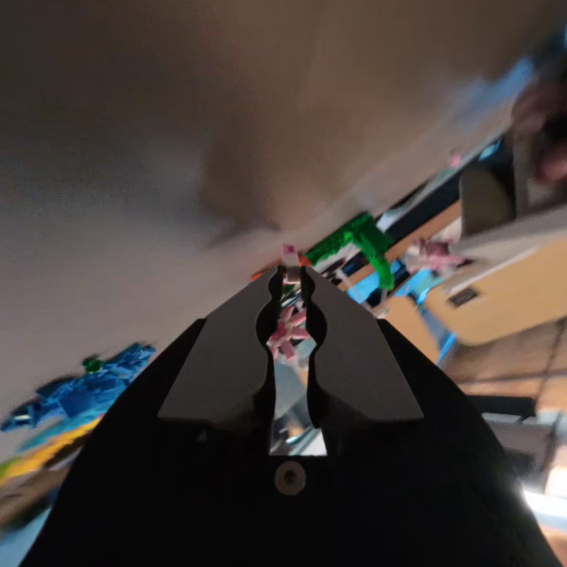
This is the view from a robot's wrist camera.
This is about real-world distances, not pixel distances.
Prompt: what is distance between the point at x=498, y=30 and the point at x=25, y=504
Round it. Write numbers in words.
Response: four hundred forty-three centimetres

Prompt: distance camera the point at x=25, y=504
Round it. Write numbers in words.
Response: two hundred seventy-three centimetres

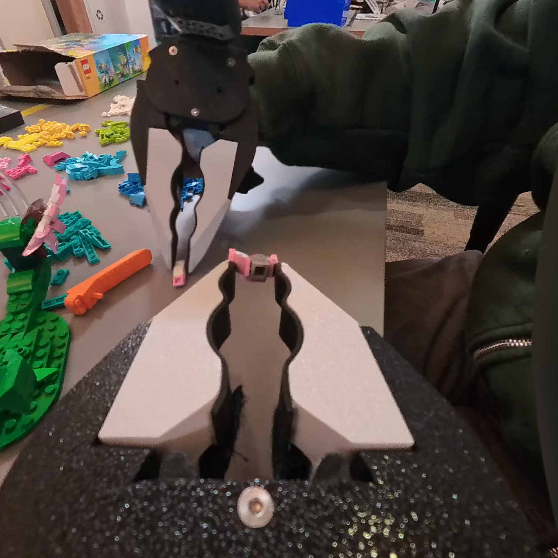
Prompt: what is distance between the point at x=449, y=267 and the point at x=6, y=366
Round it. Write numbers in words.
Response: forty centimetres

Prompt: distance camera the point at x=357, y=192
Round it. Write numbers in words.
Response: thirty-five centimetres

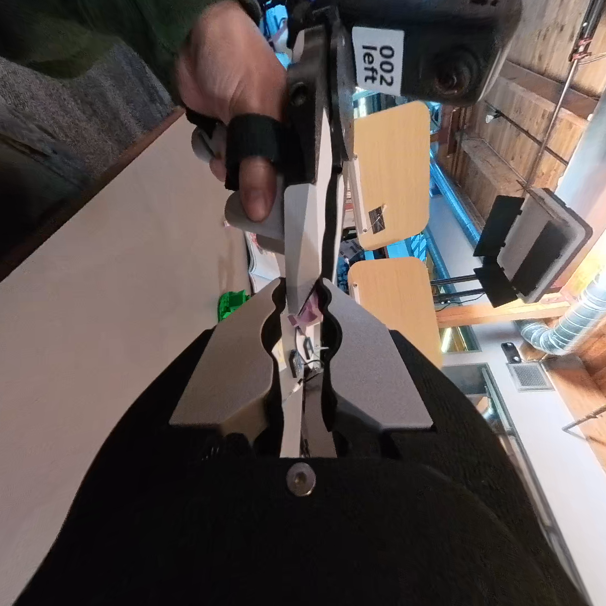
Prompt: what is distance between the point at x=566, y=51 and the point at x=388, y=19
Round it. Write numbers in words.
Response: four hundred eighty-seven centimetres

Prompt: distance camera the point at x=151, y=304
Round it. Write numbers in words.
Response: twenty-four centimetres

